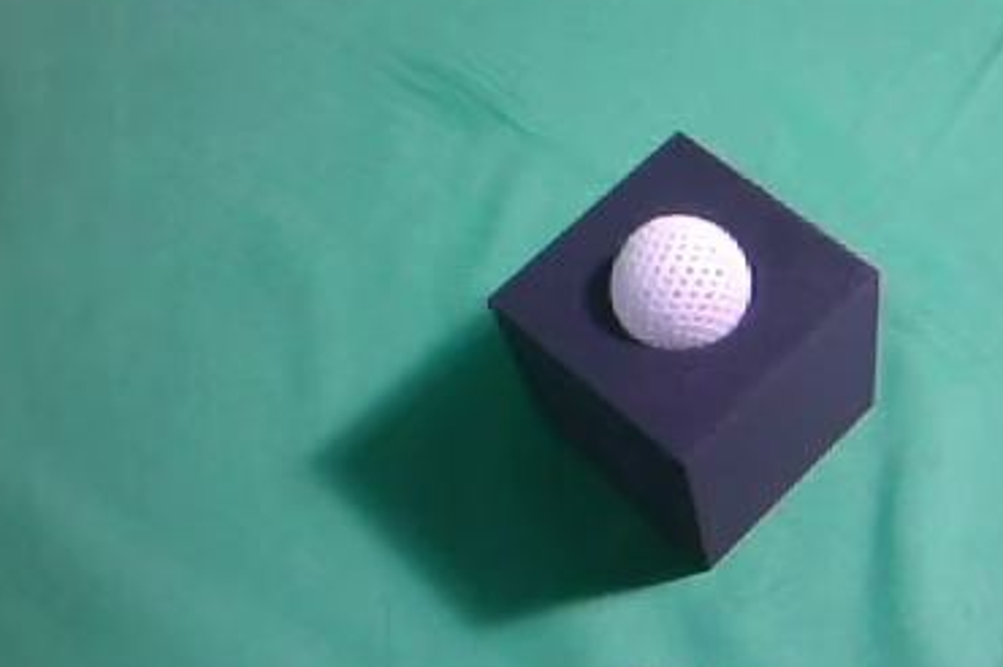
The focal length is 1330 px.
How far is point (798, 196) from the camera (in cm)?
49.5
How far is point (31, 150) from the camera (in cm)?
55.8
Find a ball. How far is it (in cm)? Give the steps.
Pixel: (681, 283)
Edges: (611, 281), (752, 281)
Size in the image = 752 − 611 = 141 px
Actual size ≈ 4.0 cm
Depth = focal length × actual size ÷ size in the image = 1330 × 4.0 ÷ 141 = 37.7 cm
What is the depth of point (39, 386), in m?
0.496
